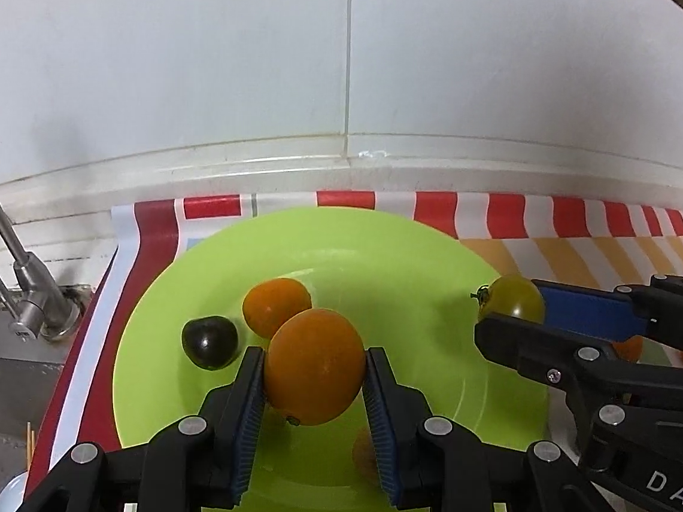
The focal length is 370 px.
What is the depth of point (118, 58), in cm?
19.0
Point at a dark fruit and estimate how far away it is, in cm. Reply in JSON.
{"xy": [210, 339], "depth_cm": 16.6}
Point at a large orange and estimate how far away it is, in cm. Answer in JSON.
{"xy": [316, 353], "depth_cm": 10.0}
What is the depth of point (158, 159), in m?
0.245
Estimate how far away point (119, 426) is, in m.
0.136
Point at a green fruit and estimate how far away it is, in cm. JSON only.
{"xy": [513, 296], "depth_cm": 12.7}
